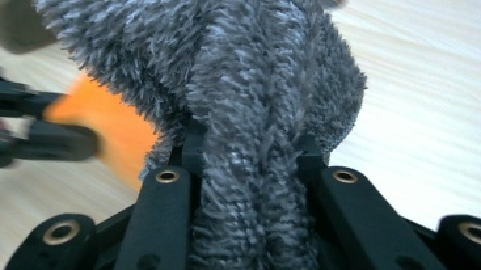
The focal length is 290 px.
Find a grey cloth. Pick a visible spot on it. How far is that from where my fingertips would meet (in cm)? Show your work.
Where the fingertips would meet: pixel (238, 129), depth ~ 11.2 cm
Grey cloth: pixel (227, 87), depth ~ 7.6 cm
Ahead = object depth - fingertip depth = 7.6 - 11.2 = -3.6 cm
Right of the fingertips ~ -0.6 cm
Down from the fingertips ~ -1.3 cm
Distance = sqrt(ahead**2 + right**2 + down**2) = sqrt((-3.6)**2 + (-0.6)**2 + (-1.3)**2) = 3.9 cm
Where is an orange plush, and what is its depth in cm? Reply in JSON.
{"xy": [105, 129], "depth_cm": 15.0}
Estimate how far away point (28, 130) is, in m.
0.143
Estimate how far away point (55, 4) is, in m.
0.077
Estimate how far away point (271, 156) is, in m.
0.077
